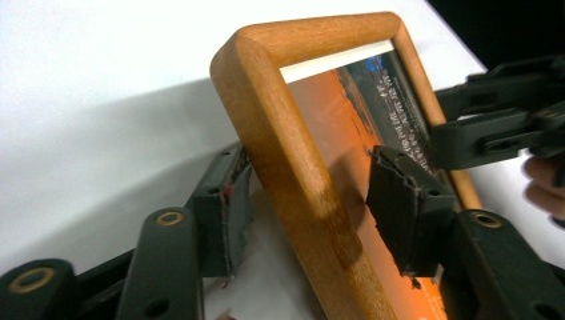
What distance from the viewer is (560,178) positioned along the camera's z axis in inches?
6.34

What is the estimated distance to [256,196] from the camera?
0.409 feet

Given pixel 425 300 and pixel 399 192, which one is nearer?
pixel 399 192

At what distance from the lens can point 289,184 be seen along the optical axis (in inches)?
3.51

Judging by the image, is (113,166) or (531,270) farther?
(113,166)

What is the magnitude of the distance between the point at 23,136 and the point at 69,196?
2.7cm

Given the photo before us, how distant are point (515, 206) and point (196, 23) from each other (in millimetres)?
304

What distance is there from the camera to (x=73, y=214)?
96 mm

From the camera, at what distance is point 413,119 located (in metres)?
0.15

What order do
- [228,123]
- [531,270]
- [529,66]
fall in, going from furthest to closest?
[529,66] → [228,123] → [531,270]

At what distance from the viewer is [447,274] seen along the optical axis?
6.9 cm

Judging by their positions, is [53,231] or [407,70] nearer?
[53,231]

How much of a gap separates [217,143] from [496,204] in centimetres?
24.3

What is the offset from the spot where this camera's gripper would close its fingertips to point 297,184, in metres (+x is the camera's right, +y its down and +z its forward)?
(-0.005, 0.005, -0.024)

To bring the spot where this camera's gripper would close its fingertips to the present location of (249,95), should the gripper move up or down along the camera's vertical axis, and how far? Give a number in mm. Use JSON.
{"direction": "up", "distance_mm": 21}

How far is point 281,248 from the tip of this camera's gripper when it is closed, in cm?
4.2

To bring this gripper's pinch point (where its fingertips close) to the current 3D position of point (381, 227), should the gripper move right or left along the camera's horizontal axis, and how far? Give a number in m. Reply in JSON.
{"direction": "right", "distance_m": 0.021}

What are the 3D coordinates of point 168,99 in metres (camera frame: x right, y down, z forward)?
(-0.053, -0.028, 0.134)

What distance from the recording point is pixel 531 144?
0.458 ft

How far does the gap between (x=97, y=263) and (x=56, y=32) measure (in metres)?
0.10

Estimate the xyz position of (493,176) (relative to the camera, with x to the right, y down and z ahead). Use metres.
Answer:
(0.197, 0.015, 0.268)

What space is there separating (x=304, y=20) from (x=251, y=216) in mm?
71

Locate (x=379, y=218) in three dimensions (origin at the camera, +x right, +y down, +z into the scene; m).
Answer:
(0.030, 0.018, 0.090)

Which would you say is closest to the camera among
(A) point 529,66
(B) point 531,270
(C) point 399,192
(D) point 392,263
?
(B) point 531,270

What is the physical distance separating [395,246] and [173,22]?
15.6cm

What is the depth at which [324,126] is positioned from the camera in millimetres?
104

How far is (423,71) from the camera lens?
15.9 centimetres
